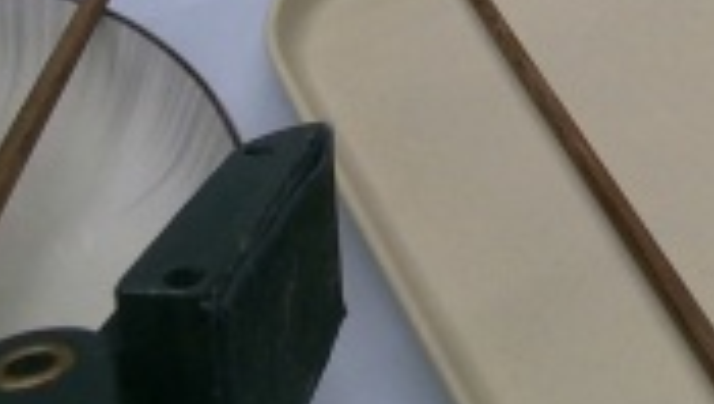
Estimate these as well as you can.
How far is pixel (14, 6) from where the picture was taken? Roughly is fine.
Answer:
Approximately 219 millimeters
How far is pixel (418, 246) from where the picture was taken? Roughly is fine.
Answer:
Approximately 202 millimeters
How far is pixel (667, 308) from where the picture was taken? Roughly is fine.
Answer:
Approximately 186 millimeters
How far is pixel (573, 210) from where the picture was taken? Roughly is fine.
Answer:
Approximately 202 millimeters
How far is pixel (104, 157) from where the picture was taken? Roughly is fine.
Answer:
Approximately 214 millimeters
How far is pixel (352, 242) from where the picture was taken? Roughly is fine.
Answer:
Approximately 206 millimeters
